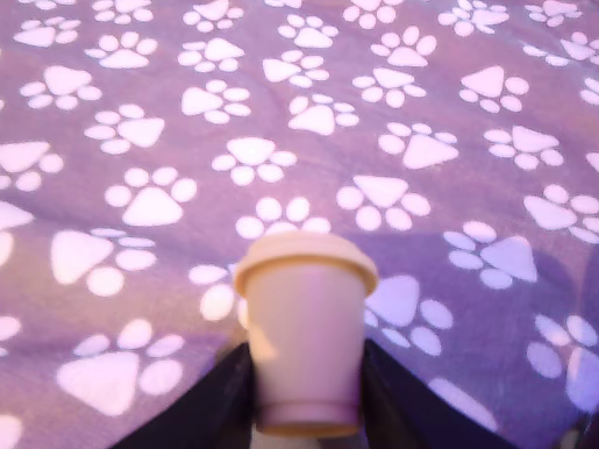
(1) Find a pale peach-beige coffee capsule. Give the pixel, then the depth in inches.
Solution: (x=304, y=332), 4.4 inches
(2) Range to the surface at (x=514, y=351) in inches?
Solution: approximately 6.4 inches
